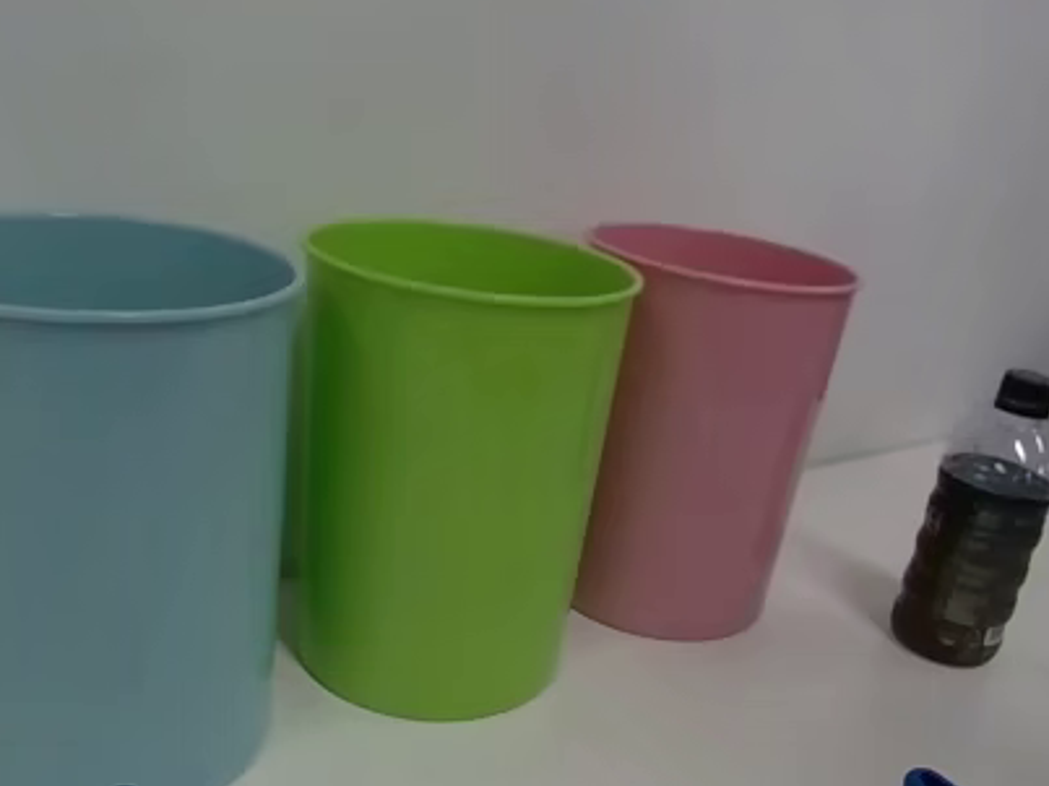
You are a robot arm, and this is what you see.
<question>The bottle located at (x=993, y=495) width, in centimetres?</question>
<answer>Approximately 6.3 cm.</answer>
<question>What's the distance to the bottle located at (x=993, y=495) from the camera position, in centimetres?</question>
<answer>Approximately 59.3 cm.</answer>
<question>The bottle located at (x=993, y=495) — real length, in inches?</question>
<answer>Approximately 7.4 in.</answer>
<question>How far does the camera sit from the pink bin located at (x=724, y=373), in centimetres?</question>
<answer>Approximately 53.9 cm.</answer>
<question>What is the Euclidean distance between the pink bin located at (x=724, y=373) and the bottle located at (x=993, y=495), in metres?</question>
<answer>Approximately 0.186 m.</answer>
